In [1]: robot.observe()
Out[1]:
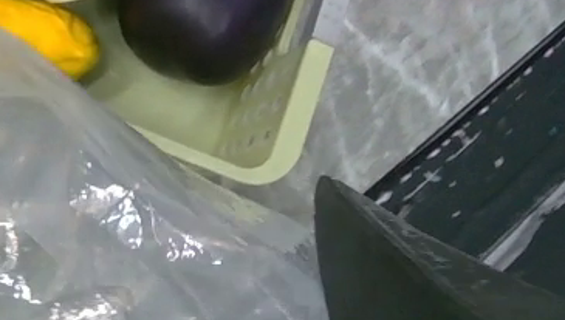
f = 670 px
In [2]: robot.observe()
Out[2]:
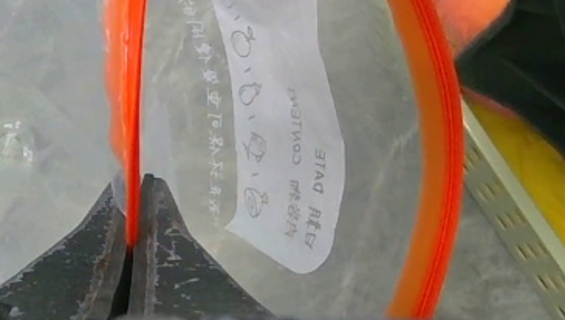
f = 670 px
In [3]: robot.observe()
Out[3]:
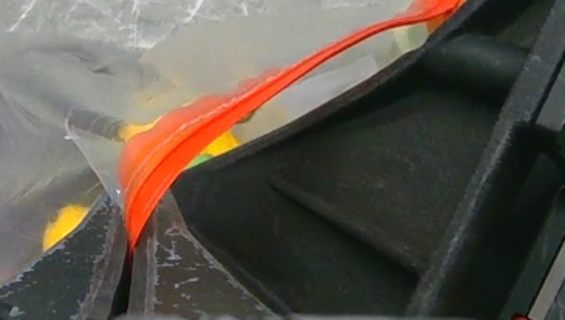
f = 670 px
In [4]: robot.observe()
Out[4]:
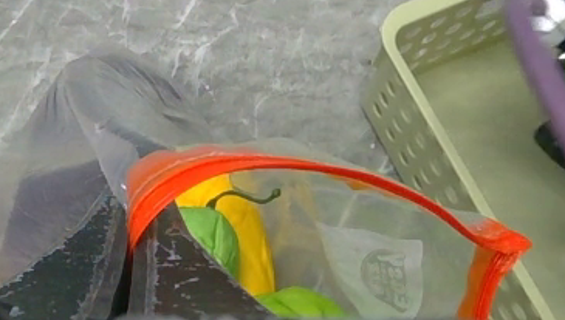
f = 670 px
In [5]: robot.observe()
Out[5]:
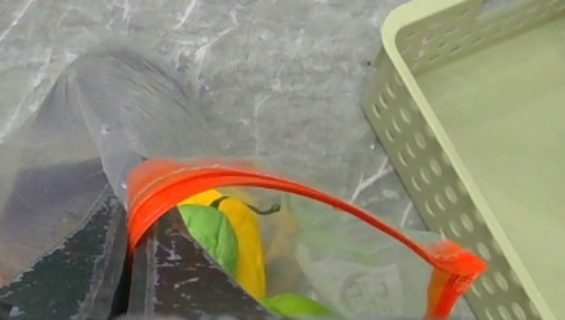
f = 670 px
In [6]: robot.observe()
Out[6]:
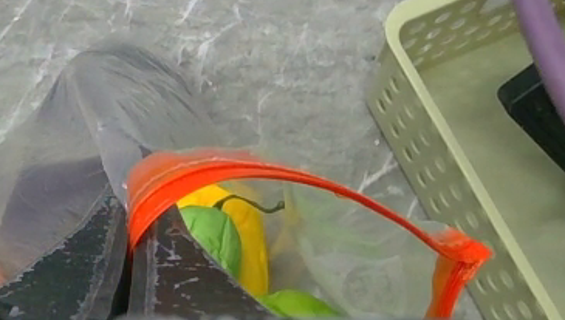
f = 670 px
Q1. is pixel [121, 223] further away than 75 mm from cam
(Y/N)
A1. Y

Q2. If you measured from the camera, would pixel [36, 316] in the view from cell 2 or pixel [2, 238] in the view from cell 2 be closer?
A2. pixel [36, 316] in the view from cell 2

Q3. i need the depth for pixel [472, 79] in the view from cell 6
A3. 411 mm

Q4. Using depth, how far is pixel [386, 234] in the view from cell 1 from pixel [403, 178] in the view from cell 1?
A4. 268 mm

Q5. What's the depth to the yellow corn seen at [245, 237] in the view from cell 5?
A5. 293 mm

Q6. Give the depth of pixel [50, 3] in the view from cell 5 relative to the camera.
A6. 397 mm

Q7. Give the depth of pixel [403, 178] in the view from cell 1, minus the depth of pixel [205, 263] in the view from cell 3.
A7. 281 mm

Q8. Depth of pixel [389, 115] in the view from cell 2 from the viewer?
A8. 356 mm

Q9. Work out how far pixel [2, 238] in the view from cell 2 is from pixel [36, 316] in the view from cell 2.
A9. 307 mm

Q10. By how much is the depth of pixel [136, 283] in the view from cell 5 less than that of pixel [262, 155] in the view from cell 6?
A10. 295 mm

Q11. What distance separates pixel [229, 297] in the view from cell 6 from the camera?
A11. 83 mm

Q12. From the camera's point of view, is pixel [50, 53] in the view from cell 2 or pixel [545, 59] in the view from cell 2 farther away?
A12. pixel [50, 53] in the view from cell 2

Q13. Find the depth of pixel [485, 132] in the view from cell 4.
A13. 407 mm

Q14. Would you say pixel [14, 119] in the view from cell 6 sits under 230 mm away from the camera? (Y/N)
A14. N

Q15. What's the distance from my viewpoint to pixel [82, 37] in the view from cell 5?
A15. 392 mm

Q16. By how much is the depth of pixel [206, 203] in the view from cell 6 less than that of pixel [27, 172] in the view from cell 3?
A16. 75 mm

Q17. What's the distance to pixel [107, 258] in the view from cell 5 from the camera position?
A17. 93 mm

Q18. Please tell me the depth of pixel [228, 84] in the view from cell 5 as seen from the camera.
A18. 398 mm

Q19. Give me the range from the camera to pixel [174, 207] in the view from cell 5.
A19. 120 mm

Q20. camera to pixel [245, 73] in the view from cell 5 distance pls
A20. 401 mm

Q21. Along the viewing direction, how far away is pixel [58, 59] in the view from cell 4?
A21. 385 mm

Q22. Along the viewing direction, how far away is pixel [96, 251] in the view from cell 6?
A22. 95 mm

